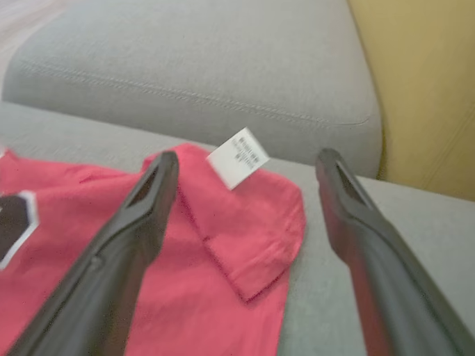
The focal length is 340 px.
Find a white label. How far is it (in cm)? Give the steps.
Position in the image: (236, 156)
Edge pixels: (218, 174), (258, 142)
Size in the image = √((258 − 218)² + (174 − 142)²) = 51 px
True size ≈ 3.3 cm
Depth = focal length × true size / size in the image = 340 × 3.3 / 51 = 22.0 cm
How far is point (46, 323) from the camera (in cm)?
5.7
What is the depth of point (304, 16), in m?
0.657
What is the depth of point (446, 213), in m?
0.302
